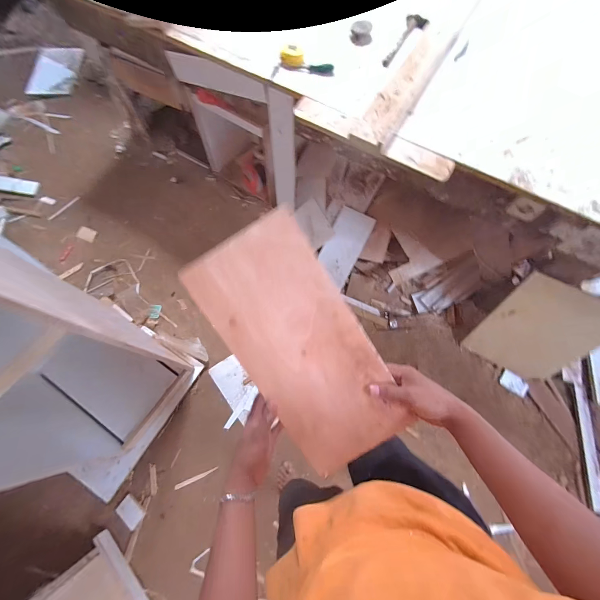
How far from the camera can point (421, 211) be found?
1.340 m

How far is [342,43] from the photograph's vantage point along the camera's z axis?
950 mm

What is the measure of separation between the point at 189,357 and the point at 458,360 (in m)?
1.318

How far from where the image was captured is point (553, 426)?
130.4cm

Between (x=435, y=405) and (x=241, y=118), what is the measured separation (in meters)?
1.322

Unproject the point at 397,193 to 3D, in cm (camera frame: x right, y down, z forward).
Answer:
(47.7, -52.0, 135.5)

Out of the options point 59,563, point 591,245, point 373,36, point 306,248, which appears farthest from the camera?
point 59,563

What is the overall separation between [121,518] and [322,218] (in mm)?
1597

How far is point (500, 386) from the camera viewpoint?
1.358 m

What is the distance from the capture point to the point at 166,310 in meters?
1.436

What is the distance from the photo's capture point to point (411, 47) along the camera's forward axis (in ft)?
3.003

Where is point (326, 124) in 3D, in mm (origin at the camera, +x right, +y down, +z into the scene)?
(78, -521, 823)

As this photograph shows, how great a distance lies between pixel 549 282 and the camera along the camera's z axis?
1066 millimetres

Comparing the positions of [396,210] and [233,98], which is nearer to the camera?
[233,98]

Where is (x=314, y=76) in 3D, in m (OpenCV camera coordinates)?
(0.045, -0.719, 0.892)

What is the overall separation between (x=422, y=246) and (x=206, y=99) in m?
1.190

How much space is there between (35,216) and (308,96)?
5.678ft

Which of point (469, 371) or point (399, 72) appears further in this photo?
point (469, 371)

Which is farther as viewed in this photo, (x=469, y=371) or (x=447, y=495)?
(x=469, y=371)

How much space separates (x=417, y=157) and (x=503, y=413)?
4.106 ft

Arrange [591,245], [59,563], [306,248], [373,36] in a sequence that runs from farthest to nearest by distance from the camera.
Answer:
[59,563]
[373,36]
[591,245]
[306,248]

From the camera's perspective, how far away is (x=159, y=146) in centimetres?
179.1

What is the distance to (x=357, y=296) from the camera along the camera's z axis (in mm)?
1505
